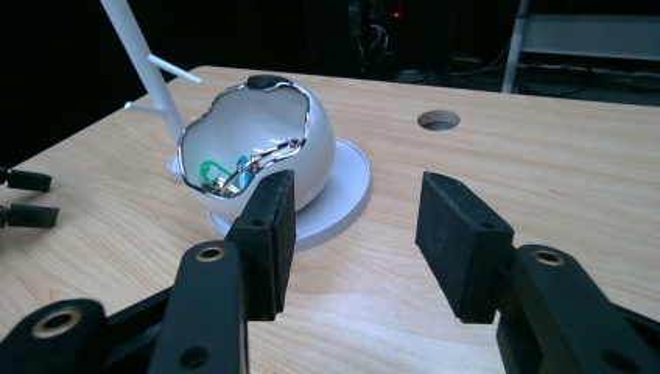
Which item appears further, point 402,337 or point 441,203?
point 402,337

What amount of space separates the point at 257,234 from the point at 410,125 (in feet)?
1.21

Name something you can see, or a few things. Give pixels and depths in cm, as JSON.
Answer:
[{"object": "bowl", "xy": [256, 133], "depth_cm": 33.9}]

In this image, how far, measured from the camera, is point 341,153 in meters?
0.37

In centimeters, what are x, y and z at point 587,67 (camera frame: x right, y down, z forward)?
(132.1, -60.8, 171.7)

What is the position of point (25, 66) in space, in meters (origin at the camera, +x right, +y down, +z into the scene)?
(-0.714, -0.283, 0.791)

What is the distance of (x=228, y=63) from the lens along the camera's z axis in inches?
56.04

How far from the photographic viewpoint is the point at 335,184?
1.078 feet

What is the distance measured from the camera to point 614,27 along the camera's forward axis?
1251 mm

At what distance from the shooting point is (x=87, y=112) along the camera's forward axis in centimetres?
93.1

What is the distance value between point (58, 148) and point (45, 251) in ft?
0.85

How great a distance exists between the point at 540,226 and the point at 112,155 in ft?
1.74

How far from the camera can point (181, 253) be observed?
0.31 m

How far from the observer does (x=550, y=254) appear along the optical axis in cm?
6.8

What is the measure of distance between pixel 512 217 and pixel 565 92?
169.0cm

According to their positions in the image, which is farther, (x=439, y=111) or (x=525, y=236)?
(x=439, y=111)

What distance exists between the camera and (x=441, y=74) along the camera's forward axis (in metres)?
1.57

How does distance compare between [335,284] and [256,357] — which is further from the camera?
[335,284]
